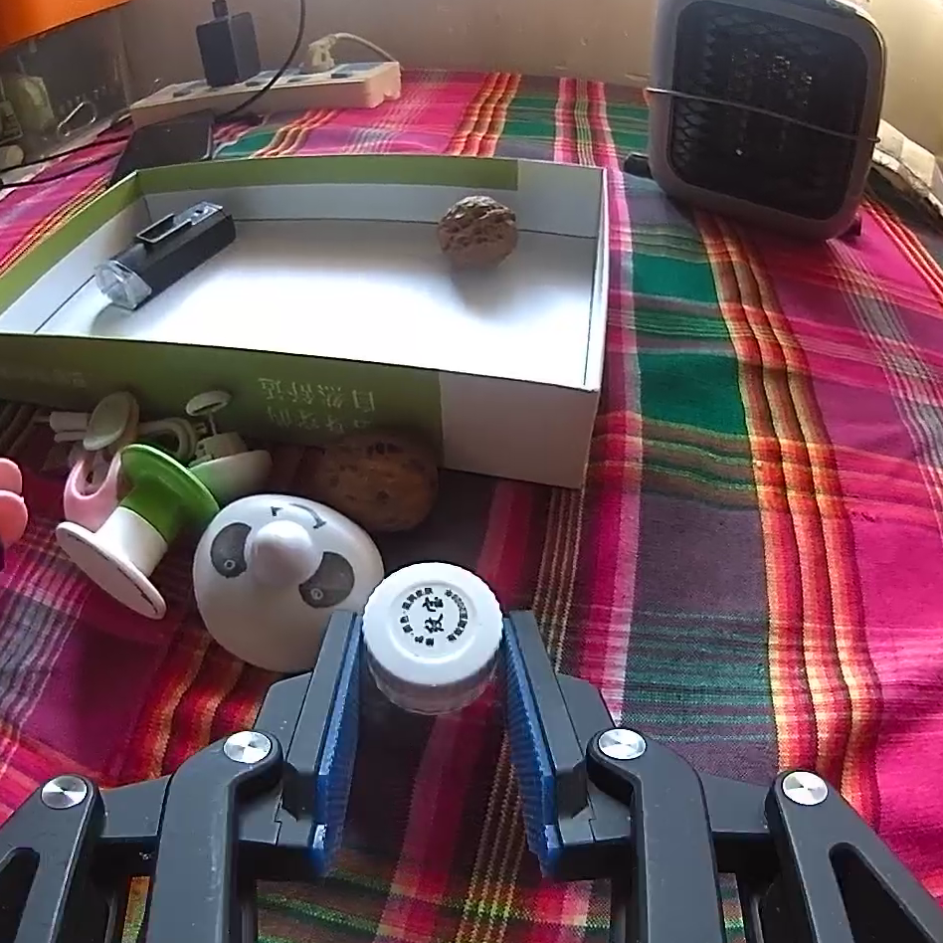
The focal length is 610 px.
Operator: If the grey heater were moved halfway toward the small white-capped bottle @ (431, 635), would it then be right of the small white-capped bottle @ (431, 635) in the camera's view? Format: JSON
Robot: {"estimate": "yes"}
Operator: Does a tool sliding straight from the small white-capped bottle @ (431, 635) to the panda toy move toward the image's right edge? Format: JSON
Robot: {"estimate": "no"}
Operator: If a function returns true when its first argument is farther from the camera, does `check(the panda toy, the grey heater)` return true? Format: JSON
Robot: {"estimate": "no"}
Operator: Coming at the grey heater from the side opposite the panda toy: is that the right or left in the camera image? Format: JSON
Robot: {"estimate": "right"}
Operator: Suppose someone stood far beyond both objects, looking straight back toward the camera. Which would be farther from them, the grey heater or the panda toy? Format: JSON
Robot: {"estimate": "the panda toy"}
